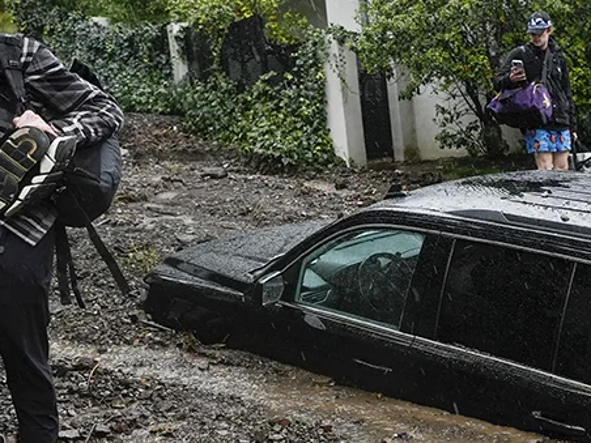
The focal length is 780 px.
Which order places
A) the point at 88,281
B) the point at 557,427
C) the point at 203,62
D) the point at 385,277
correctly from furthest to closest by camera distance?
the point at 203,62
the point at 88,281
the point at 385,277
the point at 557,427

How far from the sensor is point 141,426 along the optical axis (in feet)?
11.8

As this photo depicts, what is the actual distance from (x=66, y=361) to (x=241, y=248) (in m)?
1.04

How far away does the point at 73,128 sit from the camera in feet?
9.17

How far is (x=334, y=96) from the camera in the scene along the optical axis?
10.9 meters

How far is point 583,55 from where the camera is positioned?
8589mm

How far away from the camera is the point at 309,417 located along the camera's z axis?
135 inches

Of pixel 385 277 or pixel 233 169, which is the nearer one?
pixel 385 277

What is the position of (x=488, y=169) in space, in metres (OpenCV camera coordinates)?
(2.44, -0.65, 9.51)

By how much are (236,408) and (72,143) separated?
1463 millimetres

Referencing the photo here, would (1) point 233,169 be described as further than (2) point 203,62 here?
No

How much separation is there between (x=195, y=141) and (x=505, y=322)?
10.8 metres

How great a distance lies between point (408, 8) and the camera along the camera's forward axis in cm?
871

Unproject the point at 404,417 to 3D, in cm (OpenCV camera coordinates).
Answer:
(48, 82, 333)

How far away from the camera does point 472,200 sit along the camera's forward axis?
3356 millimetres

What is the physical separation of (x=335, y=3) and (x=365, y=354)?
26.5 feet

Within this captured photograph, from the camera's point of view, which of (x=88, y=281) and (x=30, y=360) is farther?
(x=88, y=281)

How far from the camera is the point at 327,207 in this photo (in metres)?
8.75

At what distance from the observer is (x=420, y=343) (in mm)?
3235

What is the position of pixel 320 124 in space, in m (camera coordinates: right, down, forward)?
(0.43, -1.39, 11.21)

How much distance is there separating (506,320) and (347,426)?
2.75 ft

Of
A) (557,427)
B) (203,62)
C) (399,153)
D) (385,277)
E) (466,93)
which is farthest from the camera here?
(203,62)

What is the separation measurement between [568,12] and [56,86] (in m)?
6.90
